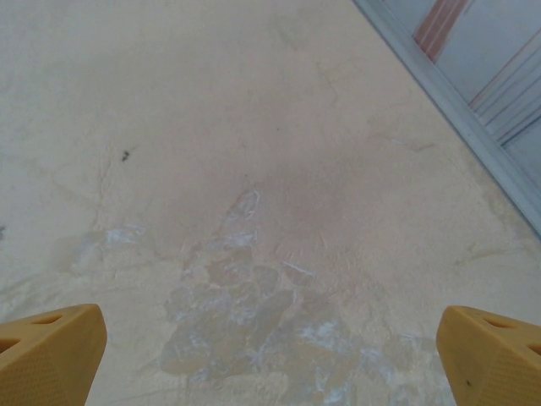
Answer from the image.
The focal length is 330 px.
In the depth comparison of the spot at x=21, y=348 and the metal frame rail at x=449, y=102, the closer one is the spot at x=21, y=348.
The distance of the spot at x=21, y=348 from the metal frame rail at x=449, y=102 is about 292 mm.
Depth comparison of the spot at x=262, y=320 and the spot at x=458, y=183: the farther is the spot at x=458, y=183.
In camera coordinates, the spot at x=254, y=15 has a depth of 273 mm.
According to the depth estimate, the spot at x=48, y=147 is 224 mm from the camera.
